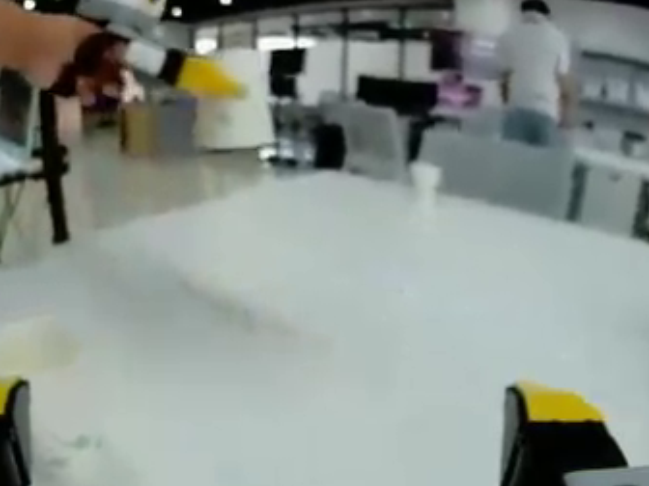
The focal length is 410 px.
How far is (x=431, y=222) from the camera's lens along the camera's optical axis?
2.796 ft

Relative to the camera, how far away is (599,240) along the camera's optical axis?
81.3 cm

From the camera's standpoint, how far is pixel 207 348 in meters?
0.408

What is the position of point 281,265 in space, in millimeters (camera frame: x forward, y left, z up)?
(615, 65, -34)

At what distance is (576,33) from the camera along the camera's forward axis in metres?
3.645

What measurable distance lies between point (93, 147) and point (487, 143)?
643.7cm

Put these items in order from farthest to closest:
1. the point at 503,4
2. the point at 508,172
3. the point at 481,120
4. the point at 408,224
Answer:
1. the point at 503,4
2. the point at 481,120
3. the point at 508,172
4. the point at 408,224

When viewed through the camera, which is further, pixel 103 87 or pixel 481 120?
pixel 481 120

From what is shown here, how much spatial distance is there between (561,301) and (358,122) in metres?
1.988

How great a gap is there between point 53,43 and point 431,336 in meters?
0.503

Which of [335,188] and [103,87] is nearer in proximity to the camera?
[103,87]

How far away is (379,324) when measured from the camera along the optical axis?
479 mm

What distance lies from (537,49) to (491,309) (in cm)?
206.7

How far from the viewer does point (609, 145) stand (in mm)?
3764

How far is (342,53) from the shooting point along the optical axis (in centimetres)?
572.4

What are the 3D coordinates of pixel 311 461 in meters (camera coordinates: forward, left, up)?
(0.284, 0.004, -0.170)

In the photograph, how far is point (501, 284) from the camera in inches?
23.41

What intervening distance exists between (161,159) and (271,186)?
15.725 feet

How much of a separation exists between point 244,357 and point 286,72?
465.8cm

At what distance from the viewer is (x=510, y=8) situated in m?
4.032

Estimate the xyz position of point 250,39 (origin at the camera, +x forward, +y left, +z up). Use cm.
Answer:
(575.7, 109.0, 318.4)

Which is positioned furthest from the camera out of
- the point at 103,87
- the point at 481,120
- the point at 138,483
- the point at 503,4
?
the point at 503,4

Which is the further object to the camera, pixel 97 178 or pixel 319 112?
pixel 319 112
